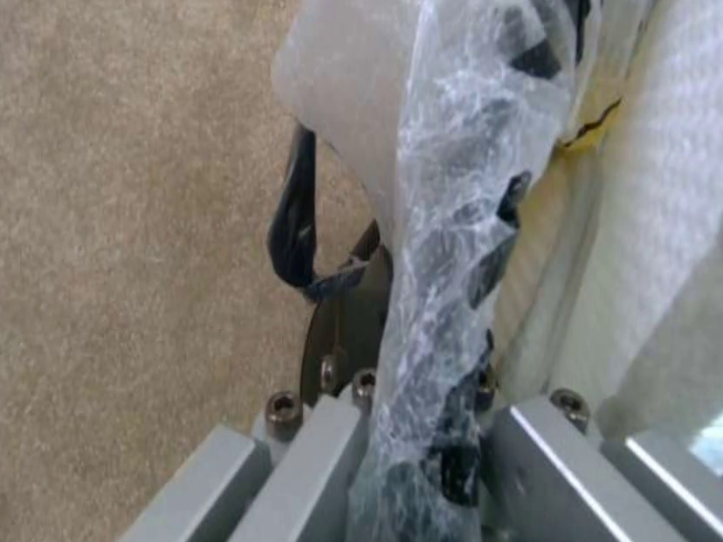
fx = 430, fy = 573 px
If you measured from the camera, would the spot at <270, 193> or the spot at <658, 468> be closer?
The spot at <658, 468>
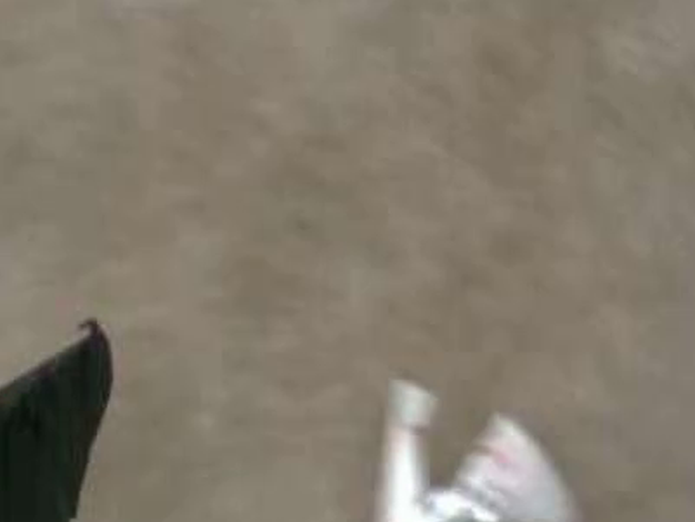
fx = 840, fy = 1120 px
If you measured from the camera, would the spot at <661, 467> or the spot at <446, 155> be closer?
The spot at <661, 467>
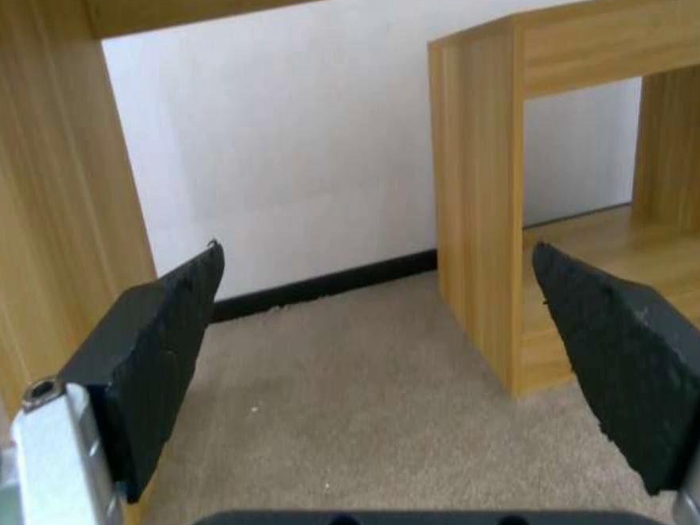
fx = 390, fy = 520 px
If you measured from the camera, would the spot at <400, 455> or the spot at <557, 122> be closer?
The spot at <400, 455>
